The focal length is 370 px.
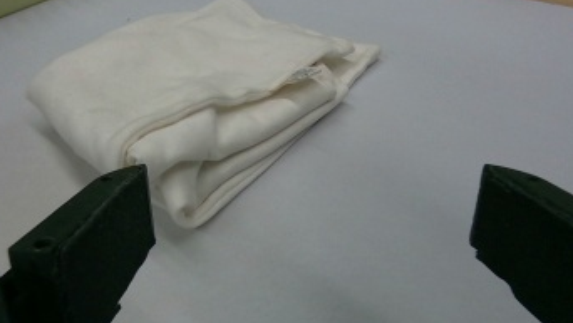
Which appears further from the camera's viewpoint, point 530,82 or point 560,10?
point 560,10

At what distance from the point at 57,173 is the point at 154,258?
3.34 inches

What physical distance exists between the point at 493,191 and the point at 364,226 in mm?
85

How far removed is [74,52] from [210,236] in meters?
0.14

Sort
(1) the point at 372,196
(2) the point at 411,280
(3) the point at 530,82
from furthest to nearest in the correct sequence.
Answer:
(3) the point at 530,82 > (1) the point at 372,196 > (2) the point at 411,280

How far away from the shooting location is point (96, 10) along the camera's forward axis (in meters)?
0.34

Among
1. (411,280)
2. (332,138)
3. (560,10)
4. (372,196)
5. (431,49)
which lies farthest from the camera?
(560,10)

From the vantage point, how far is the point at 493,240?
0.276 feet

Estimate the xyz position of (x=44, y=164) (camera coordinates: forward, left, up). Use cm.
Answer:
(20.0, 13.6, -0.2)

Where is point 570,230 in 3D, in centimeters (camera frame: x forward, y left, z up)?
(6.7, -5.1, -1.2)

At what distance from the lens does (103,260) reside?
73 millimetres

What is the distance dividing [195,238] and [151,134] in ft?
0.17

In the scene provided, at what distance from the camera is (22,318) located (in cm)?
6.2

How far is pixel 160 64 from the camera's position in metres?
0.21

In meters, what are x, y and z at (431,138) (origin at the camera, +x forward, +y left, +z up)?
(0.203, -0.080, 0.013)

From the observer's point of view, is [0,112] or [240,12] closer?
[0,112]

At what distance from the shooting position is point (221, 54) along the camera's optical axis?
0.23 meters

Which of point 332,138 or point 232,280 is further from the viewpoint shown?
point 332,138

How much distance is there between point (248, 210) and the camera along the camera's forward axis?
6.85 inches

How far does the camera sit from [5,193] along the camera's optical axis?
187 mm

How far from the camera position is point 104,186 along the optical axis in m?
0.08

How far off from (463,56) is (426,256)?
0.17m

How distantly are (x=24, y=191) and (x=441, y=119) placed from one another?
233mm
